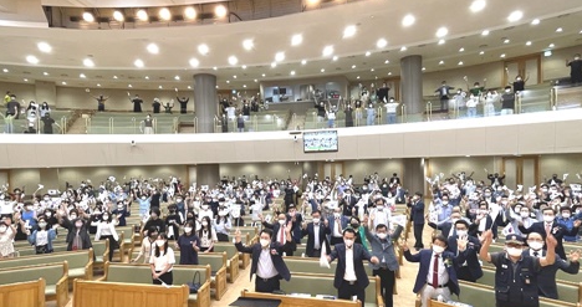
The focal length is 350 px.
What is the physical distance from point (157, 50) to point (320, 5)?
8.93 m

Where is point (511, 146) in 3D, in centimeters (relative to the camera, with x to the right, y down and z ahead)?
(957, -31, 1544)

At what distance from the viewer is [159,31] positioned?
14.7 m

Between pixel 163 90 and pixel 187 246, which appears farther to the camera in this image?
pixel 163 90

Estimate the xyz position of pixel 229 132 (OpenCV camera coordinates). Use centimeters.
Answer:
(-369, -125, 2077)

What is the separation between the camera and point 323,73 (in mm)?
24225

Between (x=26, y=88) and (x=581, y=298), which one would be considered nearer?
(x=581, y=298)

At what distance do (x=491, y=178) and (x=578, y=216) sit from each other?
10.1m

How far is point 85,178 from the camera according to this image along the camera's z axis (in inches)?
917

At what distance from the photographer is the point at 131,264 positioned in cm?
683

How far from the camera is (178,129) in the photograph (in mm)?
20745

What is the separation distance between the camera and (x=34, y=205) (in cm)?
1218

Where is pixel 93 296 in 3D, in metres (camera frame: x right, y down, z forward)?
(-3.45, 2.50, 5.94)

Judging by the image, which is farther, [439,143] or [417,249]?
[439,143]

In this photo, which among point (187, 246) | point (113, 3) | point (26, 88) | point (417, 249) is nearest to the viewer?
point (187, 246)

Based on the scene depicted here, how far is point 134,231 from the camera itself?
38.2 ft

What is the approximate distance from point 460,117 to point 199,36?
1280cm

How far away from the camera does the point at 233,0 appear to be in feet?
45.4

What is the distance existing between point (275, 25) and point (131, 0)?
18.9 ft

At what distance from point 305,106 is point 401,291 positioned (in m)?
19.5

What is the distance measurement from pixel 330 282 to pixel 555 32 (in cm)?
1833

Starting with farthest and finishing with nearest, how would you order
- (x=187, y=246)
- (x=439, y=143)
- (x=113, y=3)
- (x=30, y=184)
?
(x=30, y=184)
(x=439, y=143)
(x=113, y=3)
(x=187, y=246)

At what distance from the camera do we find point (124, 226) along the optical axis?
1102 centimetres
